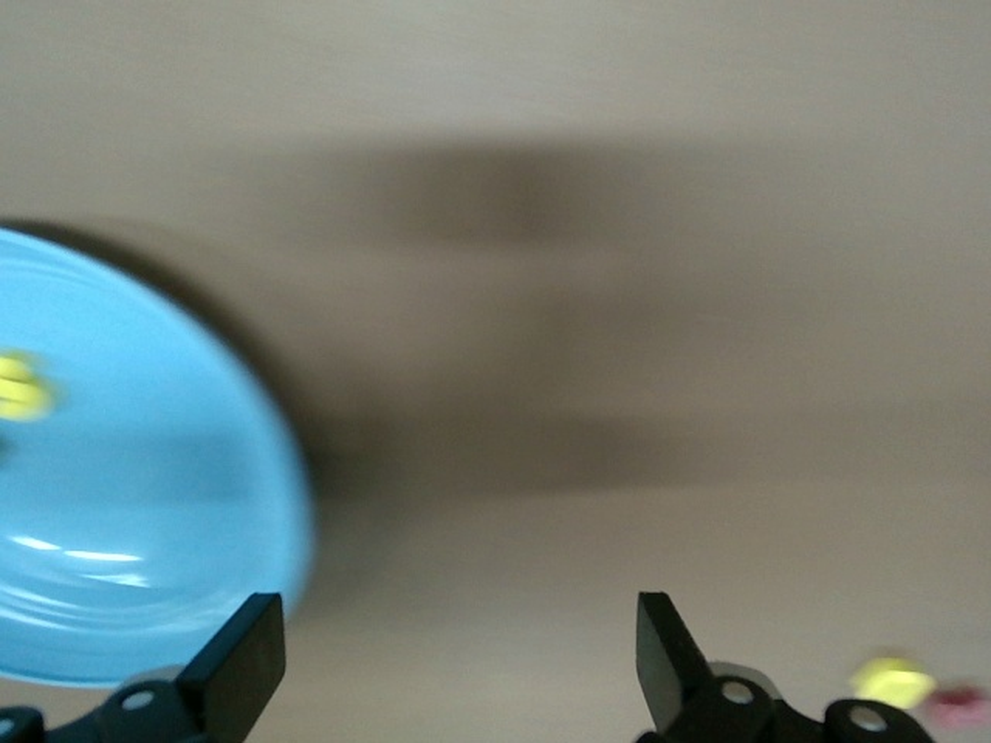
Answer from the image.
Would the blue plate at (141, 527) be described as being to the right of the gripper? True or false? false
if the gripper shifts left, is it moving toward the yellow letter? True or false? true
As seen in the frame, should the blue plate at (141, 527) be carried up or down to reach the yellow letter? up
Will moving the gripper forward by 180 millimetres undershoot the blue plate at (141, 527) at the fingertips? True or false? false
